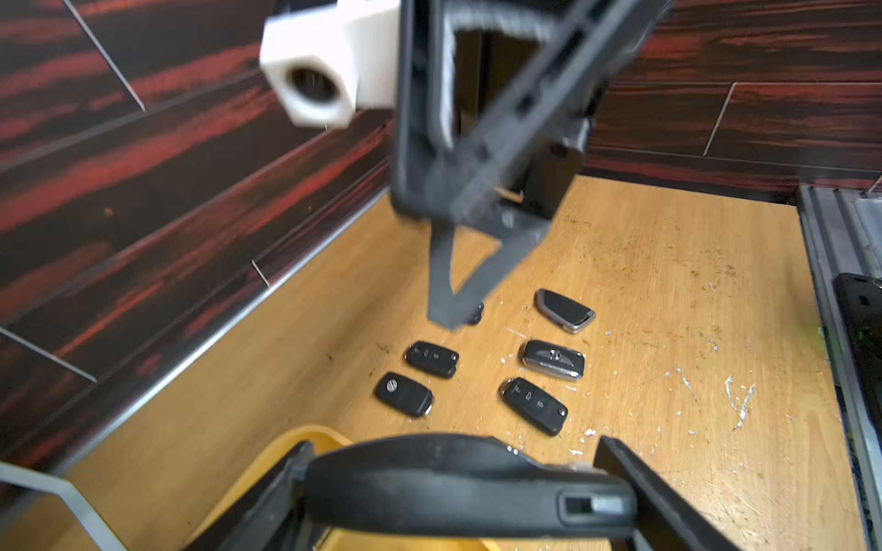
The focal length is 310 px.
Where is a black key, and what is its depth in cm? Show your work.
Location: (427, 357)
Edges: (407, 349), (456, 367)
Span in the image = sqrt((456 - 407)**2 + (367 - 349)**2) = 52 px
Real span ~ 6.5 cm
Depth = focal length * real span / span in the image = 310 * 6.5 / 52 = 38.8 cm
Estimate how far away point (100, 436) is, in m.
0.378
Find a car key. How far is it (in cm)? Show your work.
Location: (525, 396)
Edges: (524, 418), (543, 390)
Span in the image = sqrt((543 - 524)**2 + (418 - 390)**2) = 34 px
Real span ~ 3.4 cm
Depth = focal length * real span / span in the image = 310 * 3.4 / 34 = 31.0 cm
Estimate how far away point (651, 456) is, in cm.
29.2
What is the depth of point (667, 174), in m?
0.593
